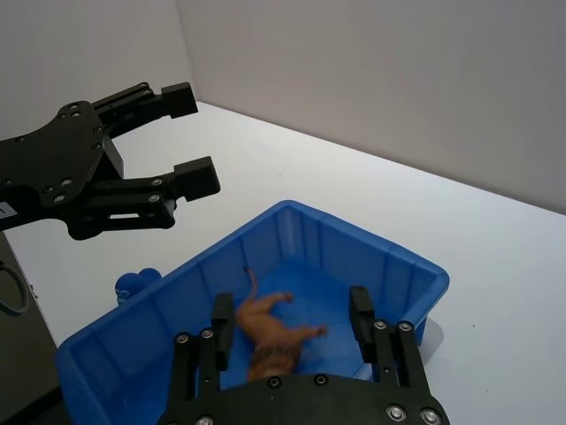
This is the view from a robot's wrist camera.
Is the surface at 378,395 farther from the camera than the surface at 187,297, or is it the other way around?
The surface at 187,297 is the farther one.
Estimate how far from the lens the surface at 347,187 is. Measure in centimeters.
The surface at 347,187 sits about 49.9 centimeters away.
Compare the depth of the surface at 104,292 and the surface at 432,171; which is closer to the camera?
I'd say the surface at 104,292.
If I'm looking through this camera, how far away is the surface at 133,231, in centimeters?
Estimated at 47.0 centimeters.
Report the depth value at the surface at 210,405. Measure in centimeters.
Close to 10.4 centimeters.
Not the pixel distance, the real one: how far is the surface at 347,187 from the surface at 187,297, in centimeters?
28.4 centimeters
